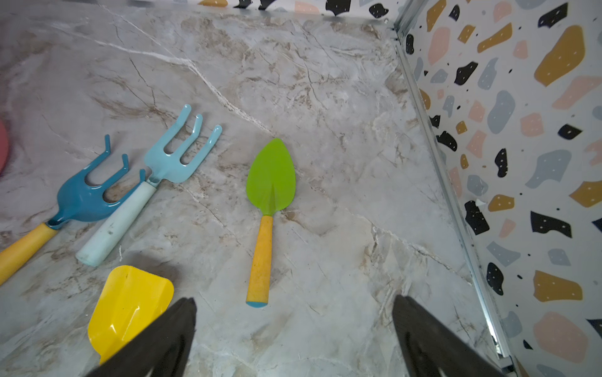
[request] Moving the light-blue rake seen at column 172, row 159 only sideways to close the gap with the green spade seen at column 270, row 176, does it go left or right?
[reply] Right.
[request] Would a small rightward step of the gripper, as seen by the wrist camera, shrink its side-to-side gap to the light-blue rake seen at column 172, row 159?
[reply] No.
